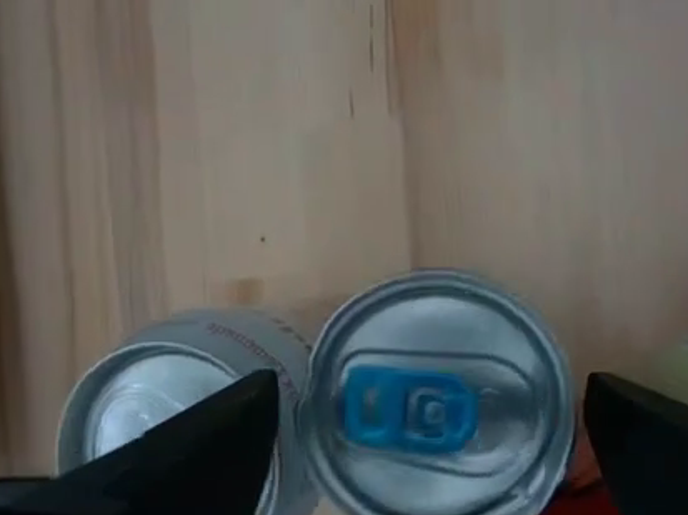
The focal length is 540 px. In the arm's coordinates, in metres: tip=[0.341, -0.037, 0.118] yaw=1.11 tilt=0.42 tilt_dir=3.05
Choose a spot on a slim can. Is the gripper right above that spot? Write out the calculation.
Slim can: pixel (433, 409)
Spot straight below the gripper: (438, 399)
Offset right in the image ≈ 0.000 m
Offset up in the image ≈ 0.000 m
Image right, in the arm's axes = (cos(yaw), sin(yaw)) = (cos(1.11), sin(1.11)) = (0.445, 0.896)
Image up, in the arm's axes = (-sin(yaw), cos(yaw)) = (-0.896, 0.445)
Move = offset right × image right + offset up × image up = 0.000 × (0.445, 0.896) + 0.000 × (-0.896, 0.445) = (0.000, 0.000) m
Target = tip + move = (0.341, -0.037) + (0.000, 0.000) = (0.341, -0.037) m
Distance to move = √(0.000² + 0.000²) = 0.000 m
Lined up (within 0.02 m)? 0.000 < 0.02, so yes
